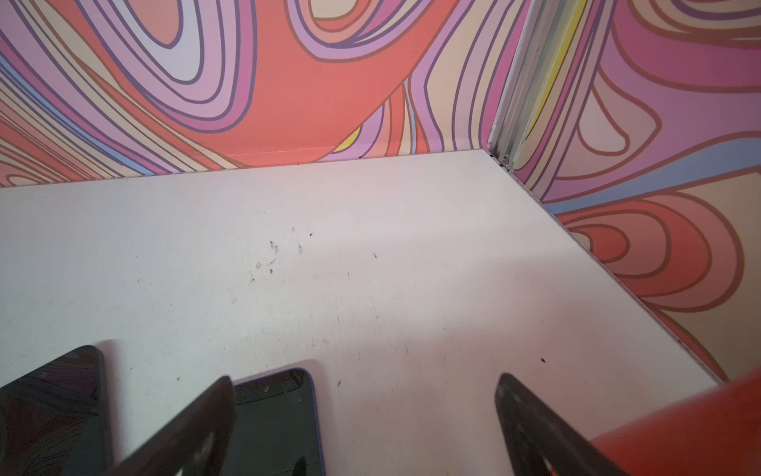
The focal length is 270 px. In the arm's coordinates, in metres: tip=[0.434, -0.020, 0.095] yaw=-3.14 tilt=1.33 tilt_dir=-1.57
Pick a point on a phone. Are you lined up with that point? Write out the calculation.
Phone: at (54, 405)
Spot straight below the gripper: (366, 456)
Error right in the picture ≈ -0.193 m
Error up in the picture ≈ 0.019 m
Picture right, in the arm's axes = (cos(yaw), sin(yaw)) = (cos(-3.14), sin(-3.14)) = (-1.000, -0.002)
Picture up, in the arm's axes = (-sin(yaw), cos(yaw)) = (0.002, -1.000)
Move = error right × picture right + error up × picture up = -0.193 × (-1.000, -0.002) + 0.019 × (0.002, -1.000) = (0.193, -0.019) m
Goal = tip + move = (0.434, -0.020) + (0.193, -0.019) = (0.627, -0.039) m
Length of the move = √(0.193² + (-0.019)²) = 0.194 m
Lined up (within 0.02 m)? 0.194 ≥ 0.02, so no
